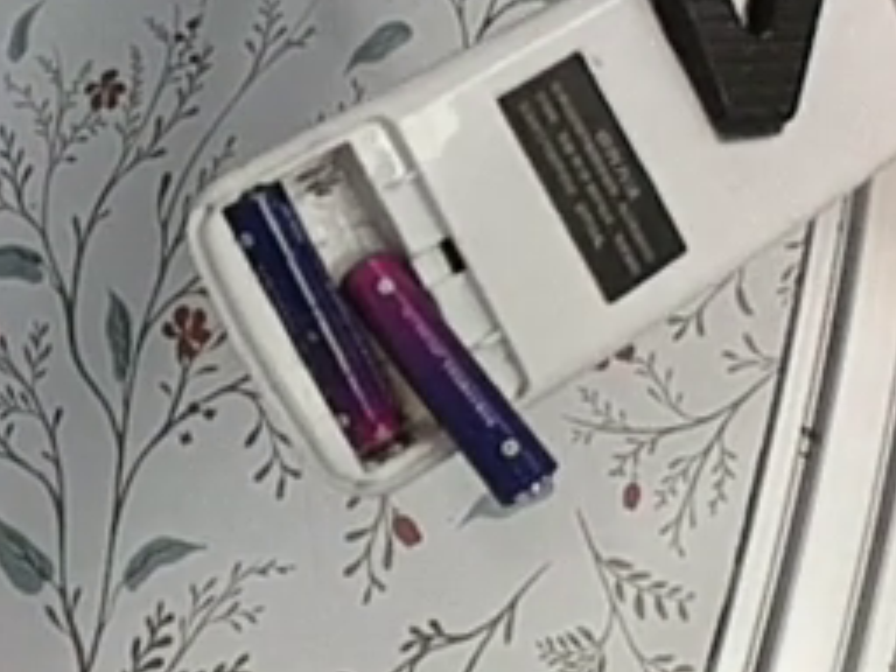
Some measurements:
What's the overall length of the black label at 586,162?
Options: 3.6 cm | 15.0 cm | 7.4 cm
-> 3.6 cm
How far into the scene is the thin dark blue cylindrical battery at 267,229, counting from the camera?
Options: 9.1 cm | 17.5 cm
-> 17.5 cm
